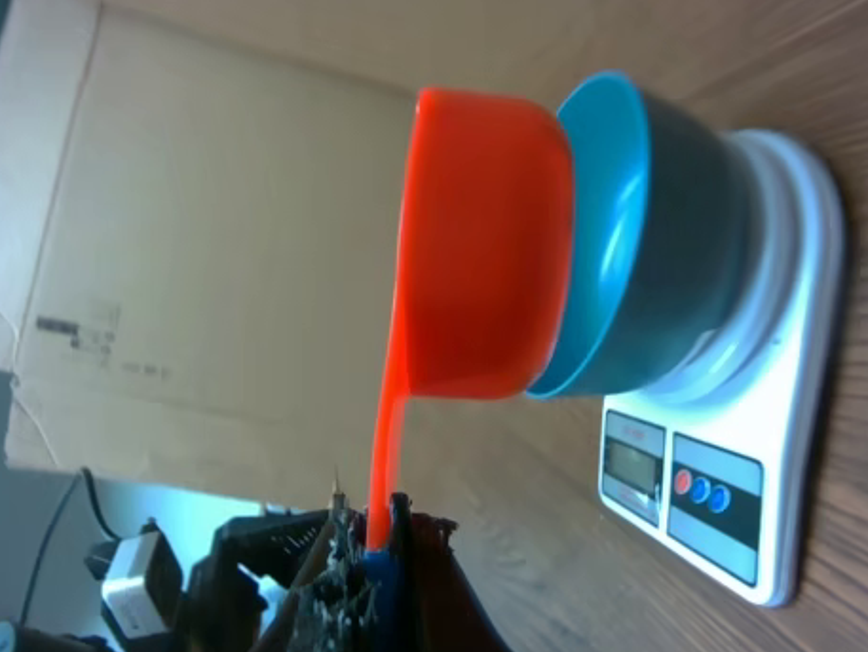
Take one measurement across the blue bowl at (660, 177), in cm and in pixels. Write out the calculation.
Actual size ~ 13.1 cm
Edges: (629, 390), (661, 101)
Size in pixels = sqrt((661 - 629)**2 + (390 - 101)**2) = 291 px
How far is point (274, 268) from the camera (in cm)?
107.3
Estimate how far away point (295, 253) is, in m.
1.071
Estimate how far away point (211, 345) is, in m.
1.092
